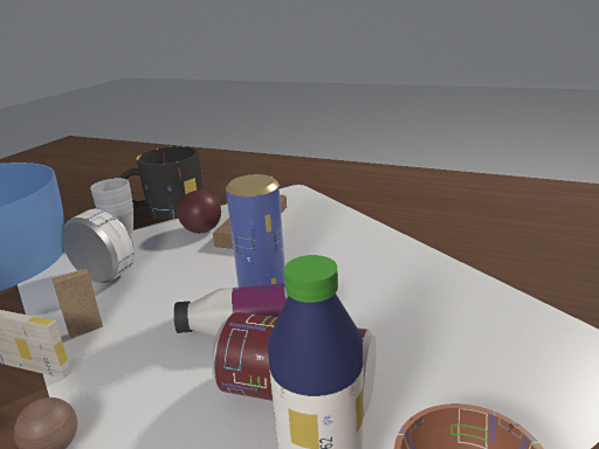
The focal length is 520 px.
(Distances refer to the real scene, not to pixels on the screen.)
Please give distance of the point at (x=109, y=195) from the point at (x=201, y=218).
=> 12.8 cm
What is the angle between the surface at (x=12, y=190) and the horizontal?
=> 86°
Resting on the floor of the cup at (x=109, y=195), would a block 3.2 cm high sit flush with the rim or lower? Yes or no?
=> Yes
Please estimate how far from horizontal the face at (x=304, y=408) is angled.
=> 90°
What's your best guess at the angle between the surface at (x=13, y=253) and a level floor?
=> 83°
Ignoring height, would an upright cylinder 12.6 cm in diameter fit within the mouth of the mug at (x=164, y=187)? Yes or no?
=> No
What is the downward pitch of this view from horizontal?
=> 25°
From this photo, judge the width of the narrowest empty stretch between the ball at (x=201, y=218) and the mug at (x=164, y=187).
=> 3.1 cm
